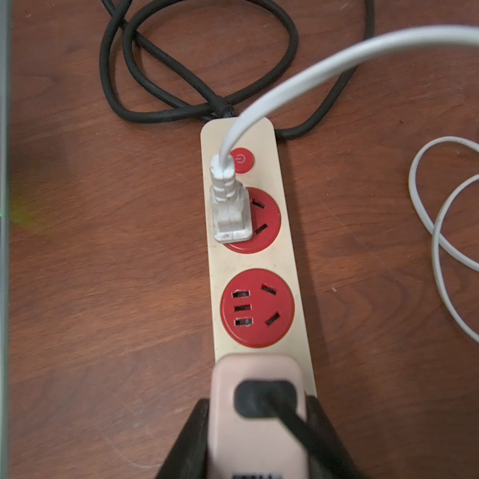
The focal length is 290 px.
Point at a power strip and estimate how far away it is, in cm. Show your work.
Pixel: (289, 248)
Edges: (209, 266), (293, 253)
Size in pixels = sqrt((293 - 209)^2 + (266 - 253)^2) = 85 px
Physical size ≈ 4.4 cm
Depth = focal length * physical size / size in pixels = 290 * 4.4 / 85 = 15.0 cm
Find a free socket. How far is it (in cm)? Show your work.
Pixel: (257, 306)
Edges: (220, 308), (294, 308)
Size in pixels = 294 - 220 = 74 px
Physical size ≈ 3.6 cm
Depth = focal length * physical size / size in pixels = 290 * 3.6 / 74 = 14.1 cm
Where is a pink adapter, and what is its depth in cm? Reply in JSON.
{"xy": [259, 443], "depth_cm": 7.1}
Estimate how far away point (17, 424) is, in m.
0.15
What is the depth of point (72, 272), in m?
0.17
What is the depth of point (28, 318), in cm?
16.7
